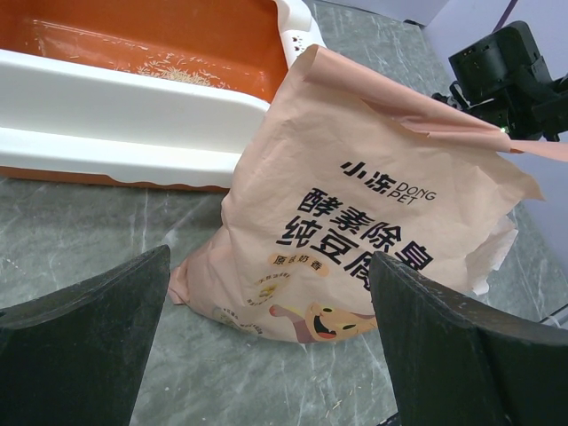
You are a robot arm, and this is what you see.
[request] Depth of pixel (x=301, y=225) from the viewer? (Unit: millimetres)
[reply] approx. 232 millimetres
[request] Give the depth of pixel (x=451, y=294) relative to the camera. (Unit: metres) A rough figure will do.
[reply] approx. 0.10 metres
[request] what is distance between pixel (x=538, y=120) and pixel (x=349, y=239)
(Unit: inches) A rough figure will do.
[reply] approx. 10 inches
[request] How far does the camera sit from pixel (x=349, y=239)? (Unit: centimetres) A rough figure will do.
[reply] approx. 24 centimetres
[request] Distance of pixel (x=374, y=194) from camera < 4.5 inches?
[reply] no
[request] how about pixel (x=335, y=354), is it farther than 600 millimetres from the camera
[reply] no
